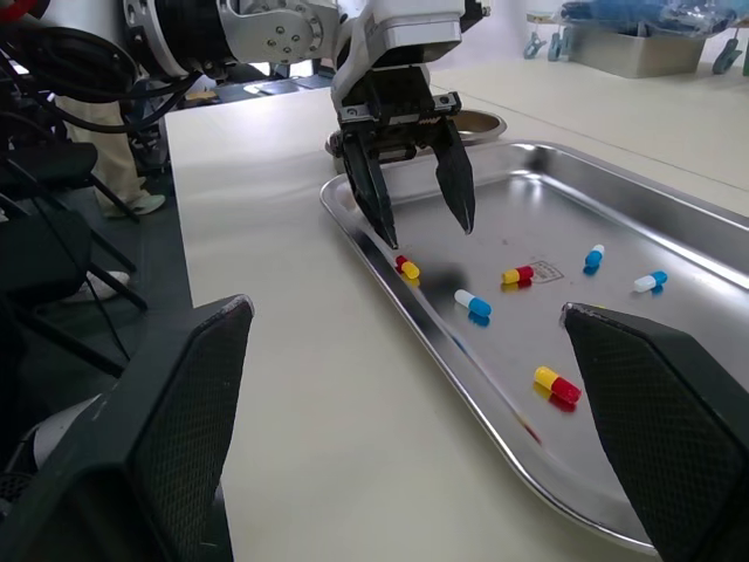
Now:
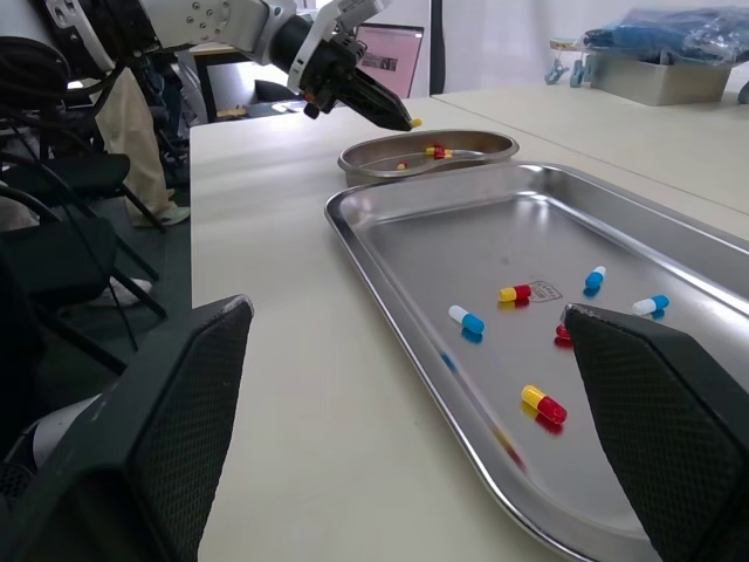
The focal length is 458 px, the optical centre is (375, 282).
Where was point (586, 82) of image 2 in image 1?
[564, 55]
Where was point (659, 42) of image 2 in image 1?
[637, 14]
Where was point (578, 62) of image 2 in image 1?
[556, 35]
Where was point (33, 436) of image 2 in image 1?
[33, 442]
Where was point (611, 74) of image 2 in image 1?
[589, 47]
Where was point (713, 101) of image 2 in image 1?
[689, 72]
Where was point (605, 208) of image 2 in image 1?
[598, 186]
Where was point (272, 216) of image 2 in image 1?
[262, 204]
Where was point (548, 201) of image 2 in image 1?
[541, 180]
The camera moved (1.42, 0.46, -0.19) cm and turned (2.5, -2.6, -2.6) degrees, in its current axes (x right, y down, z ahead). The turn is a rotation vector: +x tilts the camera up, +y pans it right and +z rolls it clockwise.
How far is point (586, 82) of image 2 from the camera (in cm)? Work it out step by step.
Same point in image 1: (564, 55)
Lens distortion: small
Corrected for the turn = (564, 55) rotated by (-2.5, 2.6, 2.6) degrees = (594, 84)
Parallax in x = 594 − 586 = 8 px, too small to triangulate
Depth ≈ 76.7 cm
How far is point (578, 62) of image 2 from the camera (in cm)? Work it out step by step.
Same point in image 1: (556, 35)
Lens distortion: small
Corrected for the turn = (556, 35) rotated by (-2.5, 2.6, 2.6) degrees = (587, 65)
Parallax in x = 587 − 578 = 9 px, too small to triangulate
Depth ≈ 75.5 cm
